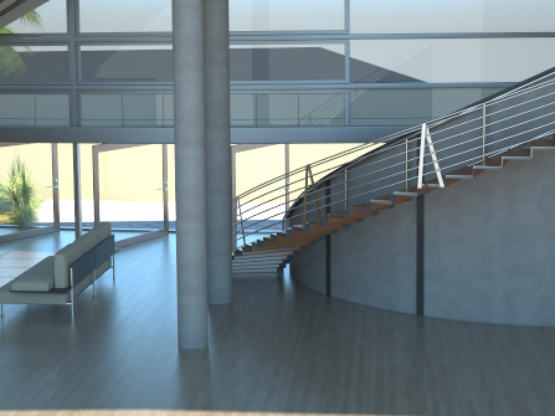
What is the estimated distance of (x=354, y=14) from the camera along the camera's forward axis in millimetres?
19354

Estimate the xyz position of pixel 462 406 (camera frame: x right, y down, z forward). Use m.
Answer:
(1.93, 2.07, 11.65)

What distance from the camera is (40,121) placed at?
66.5 feet

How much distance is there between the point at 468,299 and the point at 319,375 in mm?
3161

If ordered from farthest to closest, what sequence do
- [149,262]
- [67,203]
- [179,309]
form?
1. [67,203]
2. [149,262]
3. [179,309]

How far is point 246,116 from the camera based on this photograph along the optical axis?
19704mm

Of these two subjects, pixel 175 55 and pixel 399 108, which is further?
pixel 399 108

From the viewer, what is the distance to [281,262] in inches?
696

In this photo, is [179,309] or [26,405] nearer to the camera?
[26,405]

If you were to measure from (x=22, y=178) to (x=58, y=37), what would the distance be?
3079 millimetres

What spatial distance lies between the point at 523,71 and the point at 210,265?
285 inches

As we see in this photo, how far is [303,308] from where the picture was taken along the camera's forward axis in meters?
15.8

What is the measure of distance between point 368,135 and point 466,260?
16.4ft

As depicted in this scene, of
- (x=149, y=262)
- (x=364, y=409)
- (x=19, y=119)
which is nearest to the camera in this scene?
(x=364, y=409)

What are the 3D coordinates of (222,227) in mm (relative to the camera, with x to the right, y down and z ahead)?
(-792, 284, 15978)

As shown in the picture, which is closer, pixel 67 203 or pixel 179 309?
pixel 179 309

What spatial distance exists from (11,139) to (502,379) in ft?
36.4

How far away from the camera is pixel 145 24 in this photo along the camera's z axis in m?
19.7

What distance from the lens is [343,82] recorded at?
19.5 metres

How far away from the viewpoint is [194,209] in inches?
535

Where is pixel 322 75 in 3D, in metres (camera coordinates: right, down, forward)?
(0.80, -2.37, 19.54)

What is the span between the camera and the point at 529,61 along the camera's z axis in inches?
774

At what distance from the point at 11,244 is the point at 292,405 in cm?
1069
